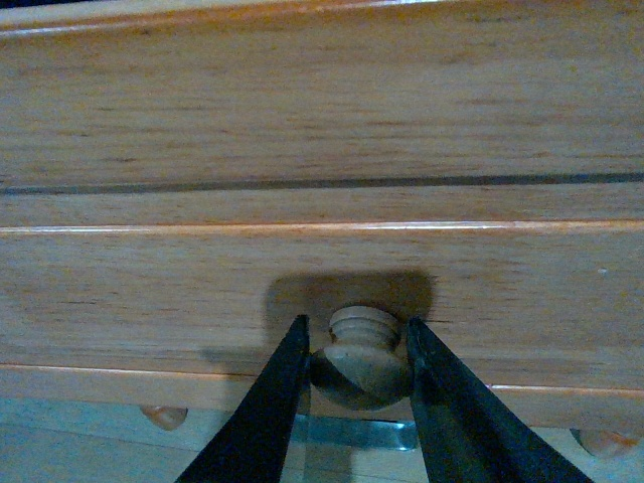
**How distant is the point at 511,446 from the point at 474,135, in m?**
~0.049 meters

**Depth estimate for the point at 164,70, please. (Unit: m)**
~0.061 meters

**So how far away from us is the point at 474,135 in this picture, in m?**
~0.063 meters

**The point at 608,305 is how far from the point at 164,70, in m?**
~0.101 meters

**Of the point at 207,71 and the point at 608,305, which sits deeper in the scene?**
The point at 608,305

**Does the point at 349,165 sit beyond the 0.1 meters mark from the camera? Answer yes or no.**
No

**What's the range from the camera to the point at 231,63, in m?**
~0.059 meters

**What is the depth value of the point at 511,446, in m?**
~0.062 meters

